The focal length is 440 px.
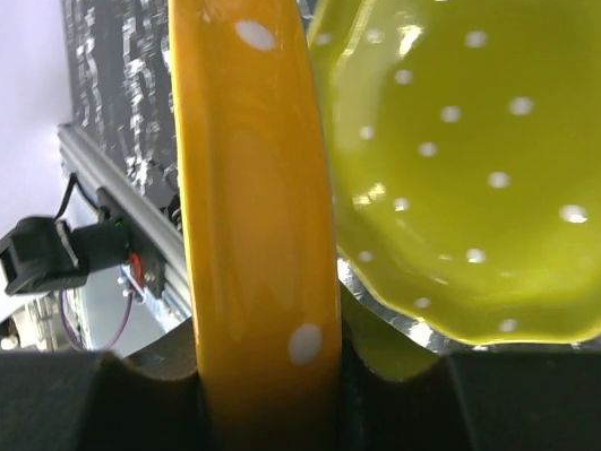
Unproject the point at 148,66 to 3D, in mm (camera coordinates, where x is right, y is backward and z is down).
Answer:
(-154, -441, -162)

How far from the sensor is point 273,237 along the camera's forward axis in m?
0.064

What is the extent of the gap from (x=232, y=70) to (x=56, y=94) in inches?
31.53

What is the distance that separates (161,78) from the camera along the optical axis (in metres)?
0.428

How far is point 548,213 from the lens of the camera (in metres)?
0.182

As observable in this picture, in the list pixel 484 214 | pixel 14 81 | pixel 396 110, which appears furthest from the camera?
pixel 14 81

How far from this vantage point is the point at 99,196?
2.099 feet

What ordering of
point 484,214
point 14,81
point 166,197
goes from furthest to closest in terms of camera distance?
1. point 14,81
2. point 166,197
3. point 484,214

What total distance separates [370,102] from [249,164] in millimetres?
185

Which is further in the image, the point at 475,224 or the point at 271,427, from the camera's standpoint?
the point at 475,224

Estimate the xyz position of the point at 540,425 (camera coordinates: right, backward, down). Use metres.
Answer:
(0.018, -0.033, 0.015)

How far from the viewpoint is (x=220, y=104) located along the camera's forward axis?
6.3 cm

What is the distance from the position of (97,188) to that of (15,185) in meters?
0.245

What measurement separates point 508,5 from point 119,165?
51.1cm

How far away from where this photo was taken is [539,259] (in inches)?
7.44

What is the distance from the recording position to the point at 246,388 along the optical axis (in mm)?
66

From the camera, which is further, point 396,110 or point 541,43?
point 396,110

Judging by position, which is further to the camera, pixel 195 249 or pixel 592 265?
pixel 592 265

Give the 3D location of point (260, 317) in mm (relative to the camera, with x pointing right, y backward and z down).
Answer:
(-6, -64, 13)

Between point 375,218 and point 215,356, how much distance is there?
0.194m

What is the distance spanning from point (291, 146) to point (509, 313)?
0.563 feet

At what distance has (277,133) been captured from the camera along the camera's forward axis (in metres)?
0.065

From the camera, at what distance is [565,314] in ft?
0.592
